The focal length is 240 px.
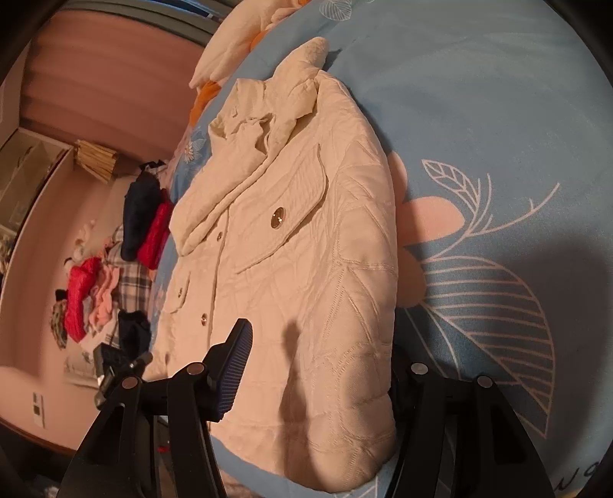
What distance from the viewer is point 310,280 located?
0.448 feet

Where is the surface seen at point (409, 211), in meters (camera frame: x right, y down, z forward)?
(0.053, -0.026, 0.112)

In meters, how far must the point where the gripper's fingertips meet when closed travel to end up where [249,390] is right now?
0.070

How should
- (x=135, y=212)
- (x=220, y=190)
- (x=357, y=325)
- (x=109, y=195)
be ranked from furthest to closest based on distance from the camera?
(x=109, y=195)
(x=135, y=212)
(x=220, y=190)
(x=357, y=325)

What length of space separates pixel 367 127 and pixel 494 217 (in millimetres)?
90

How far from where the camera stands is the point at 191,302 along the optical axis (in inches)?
11.36

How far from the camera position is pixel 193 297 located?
0.286 m

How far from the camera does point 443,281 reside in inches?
3.54

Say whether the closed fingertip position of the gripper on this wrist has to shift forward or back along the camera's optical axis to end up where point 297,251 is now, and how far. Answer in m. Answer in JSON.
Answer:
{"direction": "forward", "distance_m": 0.028}

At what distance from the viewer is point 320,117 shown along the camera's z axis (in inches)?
7.30

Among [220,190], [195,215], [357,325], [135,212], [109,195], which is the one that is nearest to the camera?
[357,325]

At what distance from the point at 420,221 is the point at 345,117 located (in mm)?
96

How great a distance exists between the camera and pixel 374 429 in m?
0.061

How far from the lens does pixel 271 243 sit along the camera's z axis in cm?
18.7

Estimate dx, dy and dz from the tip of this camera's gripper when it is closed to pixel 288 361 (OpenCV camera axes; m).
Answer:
(-0.012, 0.022, 0.001)

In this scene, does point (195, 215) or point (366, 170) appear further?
point (195, 215)

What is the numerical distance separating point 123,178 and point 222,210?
175.2cm

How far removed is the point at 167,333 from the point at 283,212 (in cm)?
32.3

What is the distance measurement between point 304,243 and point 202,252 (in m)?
0.234

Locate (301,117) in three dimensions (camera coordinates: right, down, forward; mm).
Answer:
(-6, -163, 229)

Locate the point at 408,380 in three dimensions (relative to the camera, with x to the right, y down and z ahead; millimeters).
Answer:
(37, 43, 72)

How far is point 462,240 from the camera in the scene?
0.087 m

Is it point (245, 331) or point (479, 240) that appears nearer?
point (479, 240)

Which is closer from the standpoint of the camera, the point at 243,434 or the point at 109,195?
the point at 243,434

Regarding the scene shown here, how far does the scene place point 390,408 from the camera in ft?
0.219

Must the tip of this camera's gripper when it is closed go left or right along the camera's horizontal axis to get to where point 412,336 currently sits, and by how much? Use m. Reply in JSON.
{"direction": "right", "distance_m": 0.045}

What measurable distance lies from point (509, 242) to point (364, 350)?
0.074m
